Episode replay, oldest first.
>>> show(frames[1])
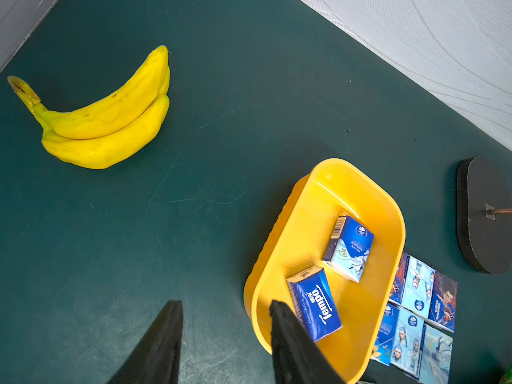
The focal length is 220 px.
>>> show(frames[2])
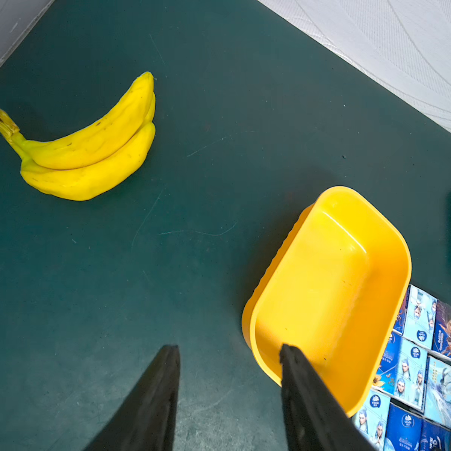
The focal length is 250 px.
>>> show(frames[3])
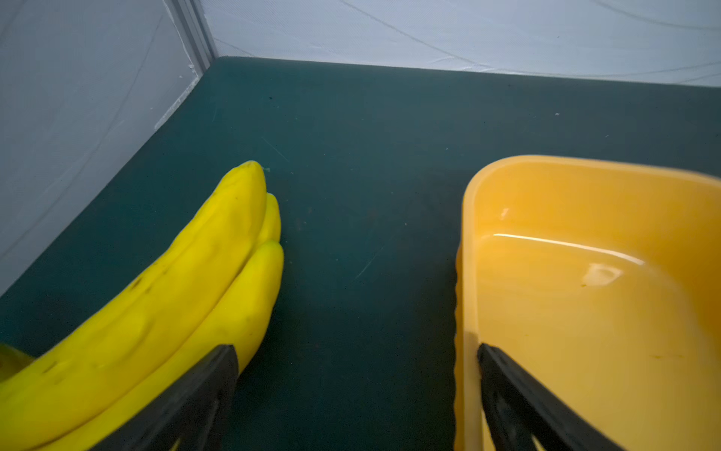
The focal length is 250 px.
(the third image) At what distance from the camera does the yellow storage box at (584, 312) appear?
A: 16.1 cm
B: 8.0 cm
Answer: A: 16.1 cm
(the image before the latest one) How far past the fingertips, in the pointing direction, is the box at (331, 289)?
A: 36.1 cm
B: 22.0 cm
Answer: B: 22.0 cm
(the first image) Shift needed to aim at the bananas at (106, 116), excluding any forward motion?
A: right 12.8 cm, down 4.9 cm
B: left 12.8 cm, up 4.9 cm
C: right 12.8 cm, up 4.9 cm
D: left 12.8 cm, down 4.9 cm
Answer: B: left 12.8 cm, up 4.9 cm
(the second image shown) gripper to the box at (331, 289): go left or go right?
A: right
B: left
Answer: A: right
